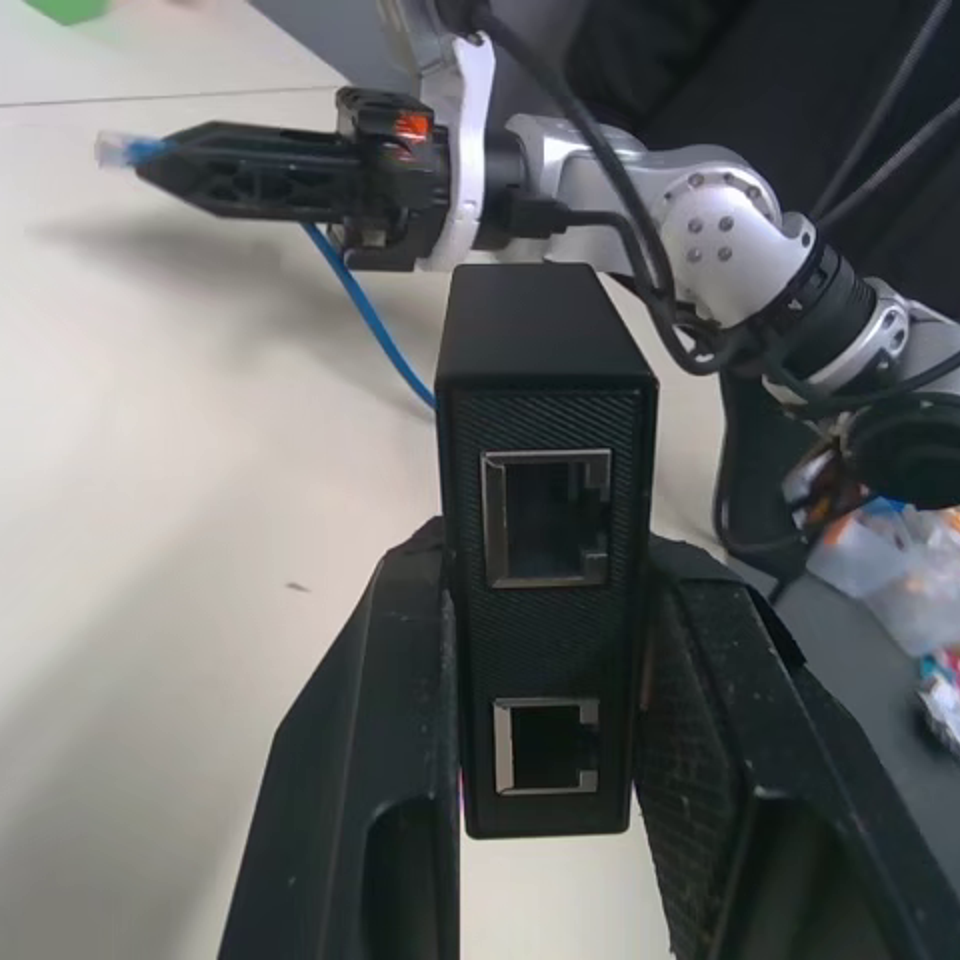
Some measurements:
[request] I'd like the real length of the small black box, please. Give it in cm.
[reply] A ruler laid along the small black box would read about 7.4 centimeters.
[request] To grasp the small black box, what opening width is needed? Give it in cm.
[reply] Edge to edge, the small black box spans 2.0 centimeters.
